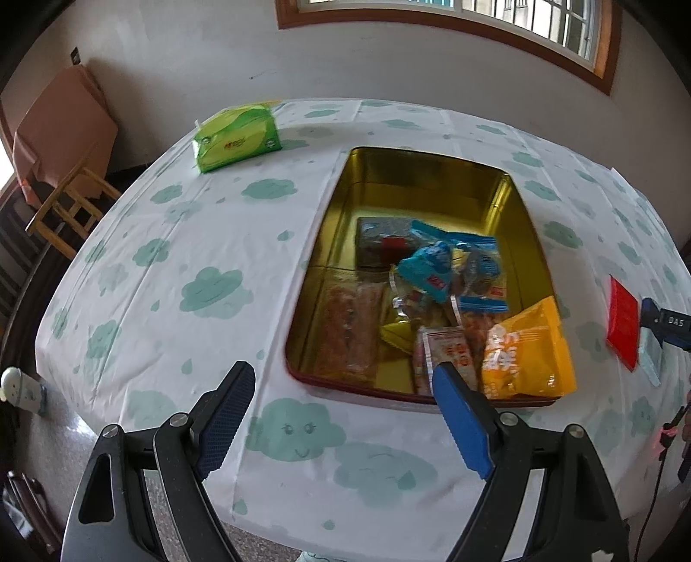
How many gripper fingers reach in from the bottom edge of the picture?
Two
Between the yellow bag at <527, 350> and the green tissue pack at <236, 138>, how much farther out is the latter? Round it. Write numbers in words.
nineteen centimetres
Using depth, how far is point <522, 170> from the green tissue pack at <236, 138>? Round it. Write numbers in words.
forty-four centimetres
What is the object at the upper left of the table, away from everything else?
It is a green soft pack that looks like a packet of tissues.
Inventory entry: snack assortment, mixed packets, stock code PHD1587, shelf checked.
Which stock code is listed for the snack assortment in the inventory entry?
PHD1587
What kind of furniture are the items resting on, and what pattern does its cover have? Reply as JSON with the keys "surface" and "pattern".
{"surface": "table", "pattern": "clouds"}
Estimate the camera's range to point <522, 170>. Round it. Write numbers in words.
thirty-two centimetres
